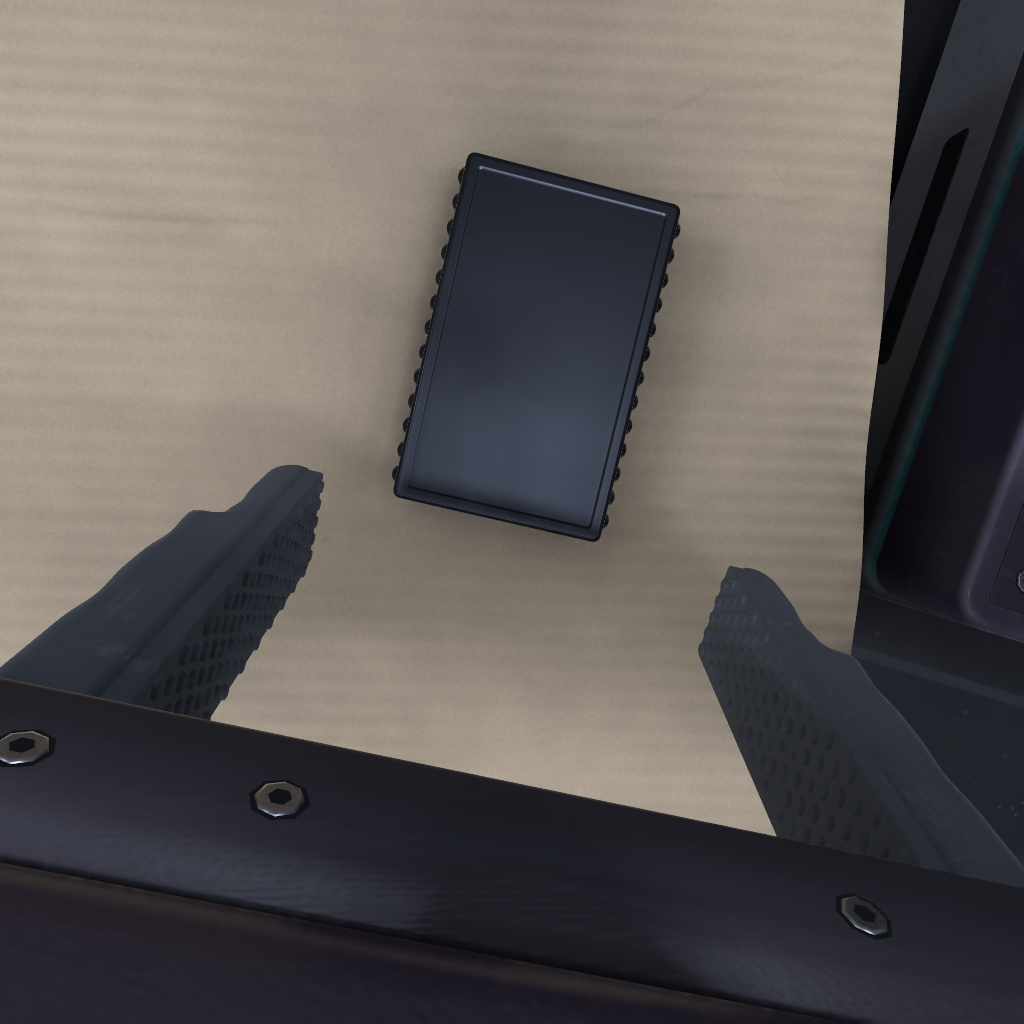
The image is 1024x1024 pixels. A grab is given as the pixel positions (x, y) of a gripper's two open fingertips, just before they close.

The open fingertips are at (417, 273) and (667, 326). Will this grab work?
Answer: Yes

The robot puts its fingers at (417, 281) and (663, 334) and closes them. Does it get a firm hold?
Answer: Yes

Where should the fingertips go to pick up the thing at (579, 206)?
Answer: [[398, 327], [658, 390]]

